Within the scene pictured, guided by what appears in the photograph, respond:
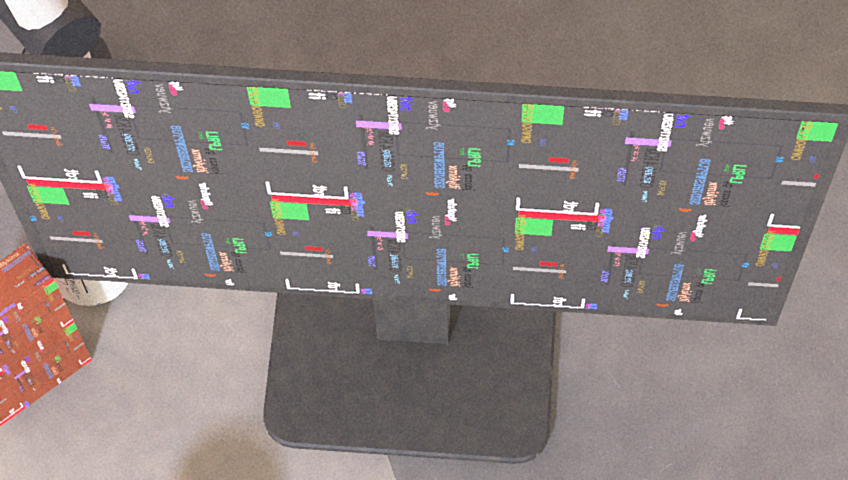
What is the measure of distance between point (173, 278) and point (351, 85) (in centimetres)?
34.5

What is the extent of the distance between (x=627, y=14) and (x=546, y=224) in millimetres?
423

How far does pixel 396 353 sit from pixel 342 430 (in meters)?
0.075

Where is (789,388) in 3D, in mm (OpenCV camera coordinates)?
(283, 115, 1588)

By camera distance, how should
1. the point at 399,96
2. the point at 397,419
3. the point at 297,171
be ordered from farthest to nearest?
the point at 397,419
the point at 297,171
the point at 399,96

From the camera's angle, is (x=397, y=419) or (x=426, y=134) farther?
(x=397, y=419)

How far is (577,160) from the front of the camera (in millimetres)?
1261

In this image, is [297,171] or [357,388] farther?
[357,388]

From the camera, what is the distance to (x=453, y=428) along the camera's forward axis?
5.145ft

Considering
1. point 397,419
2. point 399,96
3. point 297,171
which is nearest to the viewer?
point 399,96

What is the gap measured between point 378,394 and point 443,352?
0.199ft

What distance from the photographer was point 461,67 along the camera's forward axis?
5.598ft

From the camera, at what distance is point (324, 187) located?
4.351ft

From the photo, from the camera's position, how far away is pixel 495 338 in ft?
5.240

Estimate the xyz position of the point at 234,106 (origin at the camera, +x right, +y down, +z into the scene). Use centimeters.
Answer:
(-11.4, -8.0, 123.1)

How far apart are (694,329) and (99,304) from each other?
469 mm

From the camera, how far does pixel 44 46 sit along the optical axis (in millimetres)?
1574

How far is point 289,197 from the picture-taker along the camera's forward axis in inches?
52.93

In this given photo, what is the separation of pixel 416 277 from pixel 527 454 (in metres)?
0.193

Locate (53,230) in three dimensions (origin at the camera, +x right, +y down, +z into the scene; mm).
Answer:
(-257, -7, 1426)

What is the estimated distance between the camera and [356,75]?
3.930ft

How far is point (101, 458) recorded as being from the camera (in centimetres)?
157.3
